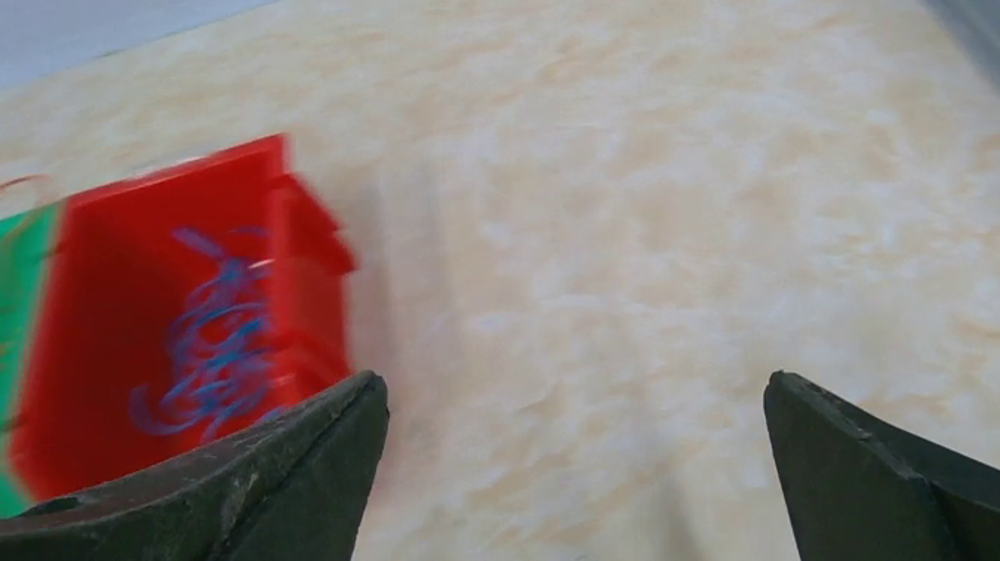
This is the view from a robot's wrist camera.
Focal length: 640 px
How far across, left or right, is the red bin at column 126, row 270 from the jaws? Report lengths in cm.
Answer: Should be 24.1 centimeters left.
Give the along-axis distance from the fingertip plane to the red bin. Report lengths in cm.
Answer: That'd be 14.5 centimeters.
